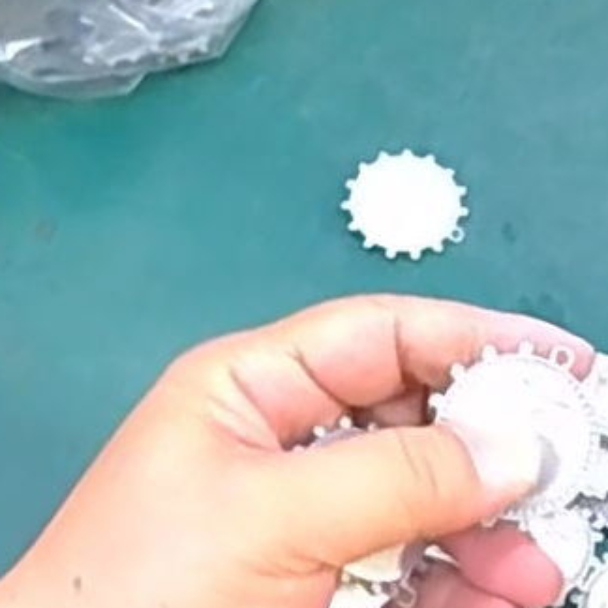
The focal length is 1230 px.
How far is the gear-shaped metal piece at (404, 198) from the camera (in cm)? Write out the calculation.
Edges: (341, 204), (466, 205)
Actual span ≈ 3.7 cm
Apparent span = √((466 − 341)² + (205 − 204)²) = 125 px
Depth = focal length × actual span / apparent span = 1230 × 3.7 / 125 = 36.4 cm
